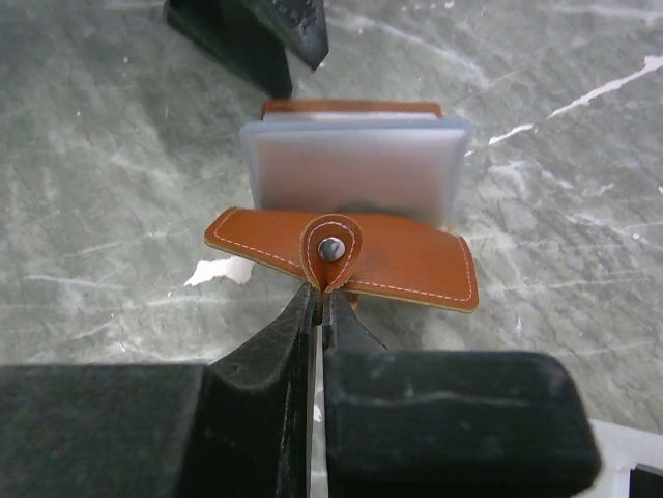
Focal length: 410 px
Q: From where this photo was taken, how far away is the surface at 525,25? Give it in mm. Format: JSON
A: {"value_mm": 264}
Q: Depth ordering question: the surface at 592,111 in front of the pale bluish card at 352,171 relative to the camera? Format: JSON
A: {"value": false}
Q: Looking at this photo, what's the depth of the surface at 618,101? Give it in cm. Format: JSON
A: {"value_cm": 24.7}
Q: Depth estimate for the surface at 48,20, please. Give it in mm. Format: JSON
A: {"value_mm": 258}
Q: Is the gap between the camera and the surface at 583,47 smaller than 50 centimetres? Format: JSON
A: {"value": true}
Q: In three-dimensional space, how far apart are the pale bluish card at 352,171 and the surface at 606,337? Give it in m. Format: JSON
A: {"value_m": 0.152}
